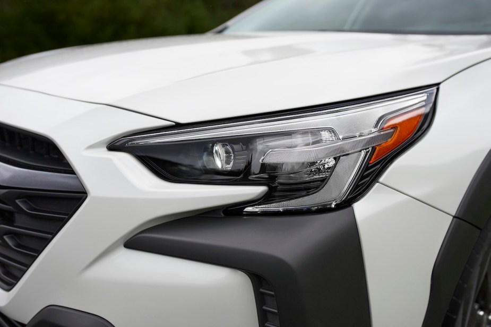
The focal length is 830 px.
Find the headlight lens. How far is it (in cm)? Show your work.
Pixel: (291, 151)
Opposite edges: (110, 148), (429, 125)
Size in pixels = √((429 - 110)² + (148 - 125)²) = 320 px
Real size ≈ 59.2 cm
Distance from the camera = focal length × real size / size in pixels = 830 × 59.2 / 320 = 153.6 cm
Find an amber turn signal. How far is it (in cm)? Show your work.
Pixel: (399, 132)
Opposite edges: (369, 162), (421, 108)
Size in pixels = √((421 - 369)² + (162 - 108)²) = 75 px
Real size ≈ 14.4 cm
Distance from the camera = focal length × real size / size in pixels = 830 × 14.4 / 75 = 159.4 cm
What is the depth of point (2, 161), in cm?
165.8
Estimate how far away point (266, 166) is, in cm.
154.1
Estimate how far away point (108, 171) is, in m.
1.509
